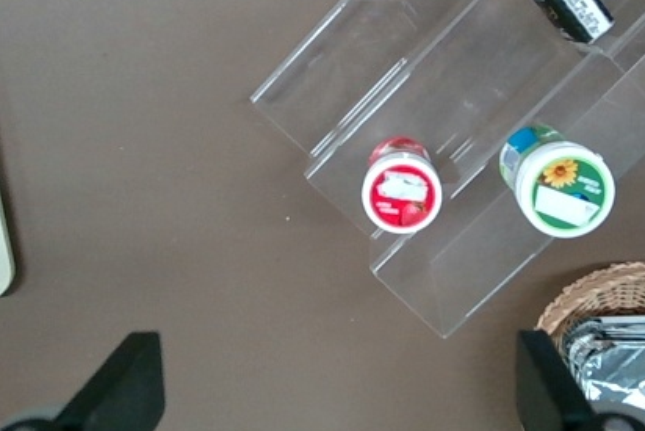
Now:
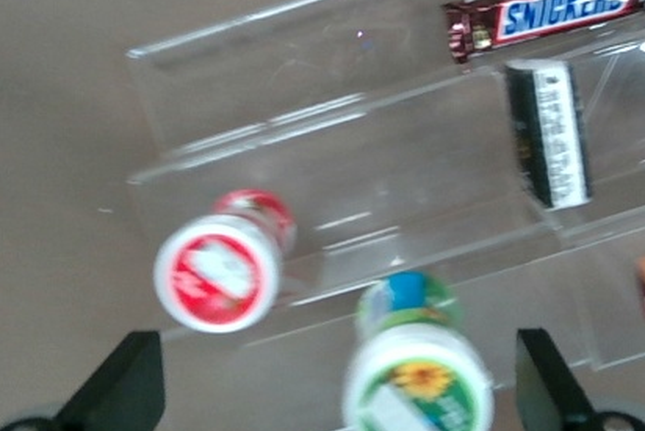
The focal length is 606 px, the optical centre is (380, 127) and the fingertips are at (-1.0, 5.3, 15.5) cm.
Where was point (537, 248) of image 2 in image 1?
[594, 70]
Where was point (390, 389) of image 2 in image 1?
[545, 187]
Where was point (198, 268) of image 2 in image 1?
[389, 194]
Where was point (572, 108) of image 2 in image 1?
out of view
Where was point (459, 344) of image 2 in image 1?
[571, 144]
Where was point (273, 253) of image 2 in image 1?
[427, 163]
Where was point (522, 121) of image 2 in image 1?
out of view
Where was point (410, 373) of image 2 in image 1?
[552, 172]
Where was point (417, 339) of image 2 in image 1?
[544, 152]
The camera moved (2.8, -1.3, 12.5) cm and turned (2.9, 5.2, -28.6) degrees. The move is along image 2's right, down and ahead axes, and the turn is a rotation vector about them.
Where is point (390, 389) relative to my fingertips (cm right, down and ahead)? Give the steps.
In image 1: (545, 187)
Lens distortion: small
Corrected for the turn = (545, 187) rotated by (-2.9, -5.2, 28.6) degrees = (435, 274)
Parallax in y = 274 - 389 = -115 px
Pixels from centre = 274 - 127 = 147 px
Depth = (focal length * move down - pixels from centre * move ahead) / parallax = (606 * (-1.3) - 147 * 12.5) / (-115) = (-787.8 - 1837.5) / (-115) = -2625.3 / (-115) = 22.8 cm
Right of the camera = (x - centre x) * depth / focal length = (390 - 380) * 22.8 / 606 = 0.4 cm
Down from the camera = (y - centre y) * depth / focal length = (389 - 127) * 22.8 / 606 = 9.9 cm
From the fingertips = (right, down, depth) - fingertips = (0.4, 9.9, 22.8) - (-1.0, 5.3, 15.5) = (1.4, 4.6, 7.3) cm
Between the fingers? no
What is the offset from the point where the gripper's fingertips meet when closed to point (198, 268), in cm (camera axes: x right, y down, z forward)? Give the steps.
In image 1: (389, 194)
Lens distortion: small
Corrected for the turn = (389, 194) rotated by (-2.9, -5.2, 28.6) degrees = (295, 207)
Parallax in x = 295 - 198 = 97 px
Pixels from centre = 295 - 380 = -85 px
Depth = (focal length * move right - pixels from centre * move ahead) / parallax = (606 * 2.8 - (-85) * 12.5) / 97 = (1696.8 - (-1062.5)) / 97 = 2759.3 / 97 = 28.4 cm
Right of the camera = (x - centre x) * depth / focal length = (198 - 380) * 28.4 / 606 = -8.5 cm
Down from the camera = (y - centre y) * depth / focal length = (268 - 127) * 28.4 / 606 = 6.6 cm
From the fingertips = (right, down, depth) - fingertips = (-8.5, 6.6, 28.4) - (-1.0, 5.3, 15.5) = (-7.5, 1.3, 12.9) cm
Between the fingers? no
